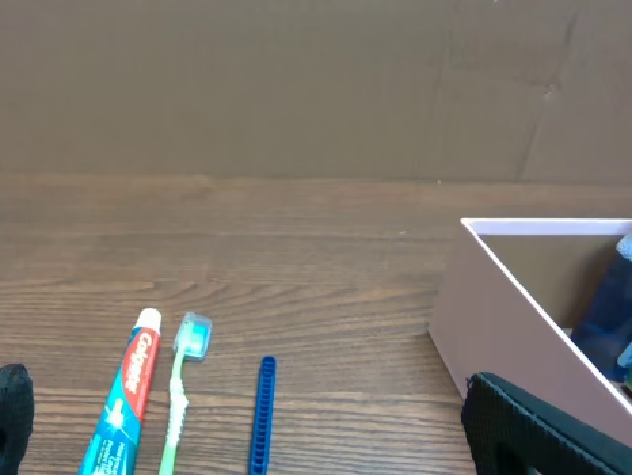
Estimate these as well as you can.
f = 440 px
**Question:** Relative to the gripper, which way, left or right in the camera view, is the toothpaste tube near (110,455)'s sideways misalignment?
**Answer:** left

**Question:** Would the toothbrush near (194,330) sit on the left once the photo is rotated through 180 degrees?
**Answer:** no

